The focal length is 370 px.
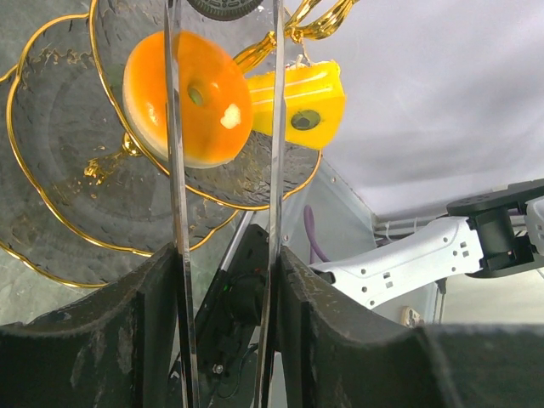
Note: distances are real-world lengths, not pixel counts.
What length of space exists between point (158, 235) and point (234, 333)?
0.221 metres

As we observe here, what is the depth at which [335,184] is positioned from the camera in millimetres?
658

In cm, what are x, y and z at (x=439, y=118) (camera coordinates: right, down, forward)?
(22.5, -11.5, 51.2)

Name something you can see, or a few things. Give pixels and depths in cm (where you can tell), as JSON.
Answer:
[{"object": "gold-rimmed glass stand", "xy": [11, 246]}, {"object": "orange ring treat", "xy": [211, 102]}, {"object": "yellow wedge", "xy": [305, 102], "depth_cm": 20.3}]

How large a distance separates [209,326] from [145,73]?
0.343 metres

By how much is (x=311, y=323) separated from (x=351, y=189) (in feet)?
2.051

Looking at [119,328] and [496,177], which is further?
[496,177]

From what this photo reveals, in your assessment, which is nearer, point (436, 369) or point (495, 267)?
point (436, 369)

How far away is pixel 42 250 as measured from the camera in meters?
0.332

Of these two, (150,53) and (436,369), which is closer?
(436,369)

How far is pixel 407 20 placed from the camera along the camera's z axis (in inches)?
16.56

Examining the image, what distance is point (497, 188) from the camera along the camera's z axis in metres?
0.588

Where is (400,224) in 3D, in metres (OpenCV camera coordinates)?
(0.241, 0.040, 0.713)

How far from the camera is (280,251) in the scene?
12.8cm

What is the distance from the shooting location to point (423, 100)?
49.7 centimetres

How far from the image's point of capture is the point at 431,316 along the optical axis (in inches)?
31.91

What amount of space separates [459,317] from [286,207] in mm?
1269

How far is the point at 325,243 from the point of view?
2.014ft
